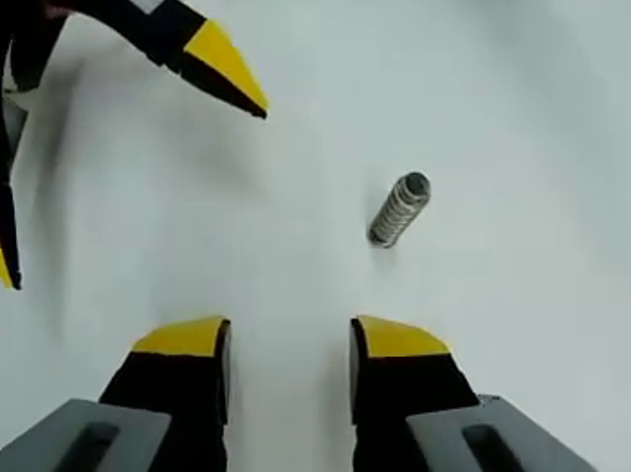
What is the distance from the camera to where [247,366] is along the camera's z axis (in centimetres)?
16.9

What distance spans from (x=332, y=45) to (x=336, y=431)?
0.24 meters

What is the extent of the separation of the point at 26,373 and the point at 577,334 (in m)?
0.30

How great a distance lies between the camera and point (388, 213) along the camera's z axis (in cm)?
16.8

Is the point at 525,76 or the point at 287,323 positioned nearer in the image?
the point at 287,323

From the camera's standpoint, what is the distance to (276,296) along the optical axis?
182 millimetres

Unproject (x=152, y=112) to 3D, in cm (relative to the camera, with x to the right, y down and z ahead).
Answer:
(-10.0, -7.3, 21.0)

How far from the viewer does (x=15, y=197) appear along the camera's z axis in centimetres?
18.0

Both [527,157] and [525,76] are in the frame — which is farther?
[525,76]

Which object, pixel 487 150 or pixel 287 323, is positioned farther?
pixel 487 150

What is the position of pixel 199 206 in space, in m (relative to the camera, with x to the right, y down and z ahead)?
(-0.061, -0.015, 0.194)

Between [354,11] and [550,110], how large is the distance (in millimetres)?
175

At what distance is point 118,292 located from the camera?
173mm

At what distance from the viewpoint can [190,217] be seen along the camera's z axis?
19.1cm

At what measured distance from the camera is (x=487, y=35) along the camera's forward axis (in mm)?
269

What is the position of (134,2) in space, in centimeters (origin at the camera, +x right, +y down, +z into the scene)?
(-7.6, -9.5, 12.5)

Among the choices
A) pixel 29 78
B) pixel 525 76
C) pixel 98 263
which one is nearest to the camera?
pixel 98 263

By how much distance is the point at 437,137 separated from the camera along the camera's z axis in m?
0.22

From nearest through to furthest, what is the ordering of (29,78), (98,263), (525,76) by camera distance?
(98,263), (29,78), (525,76)

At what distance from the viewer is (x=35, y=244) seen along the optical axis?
0.569ft

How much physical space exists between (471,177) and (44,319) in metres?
0.25

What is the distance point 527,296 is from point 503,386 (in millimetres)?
52

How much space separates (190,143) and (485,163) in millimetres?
180
